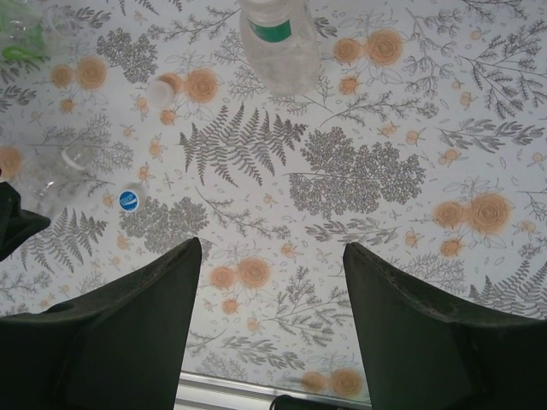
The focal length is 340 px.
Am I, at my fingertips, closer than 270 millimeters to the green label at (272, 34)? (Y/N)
Y

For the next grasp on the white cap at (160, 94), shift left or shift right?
left

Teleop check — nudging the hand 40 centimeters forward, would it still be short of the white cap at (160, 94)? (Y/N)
N

